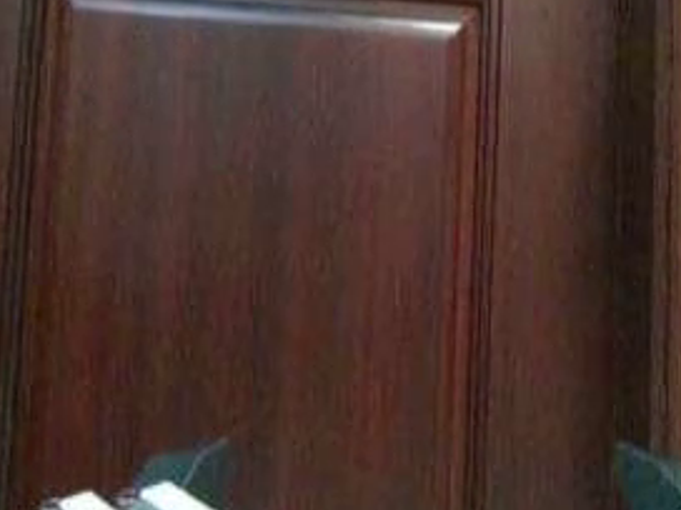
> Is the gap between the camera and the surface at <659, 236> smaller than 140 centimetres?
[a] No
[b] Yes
b
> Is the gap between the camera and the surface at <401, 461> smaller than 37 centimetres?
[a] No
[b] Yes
a
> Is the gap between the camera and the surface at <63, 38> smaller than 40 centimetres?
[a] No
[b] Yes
a
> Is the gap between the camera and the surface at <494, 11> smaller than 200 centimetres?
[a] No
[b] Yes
b
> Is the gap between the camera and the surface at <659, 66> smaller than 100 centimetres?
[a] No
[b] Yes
b
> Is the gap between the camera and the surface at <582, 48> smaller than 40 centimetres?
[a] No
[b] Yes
a
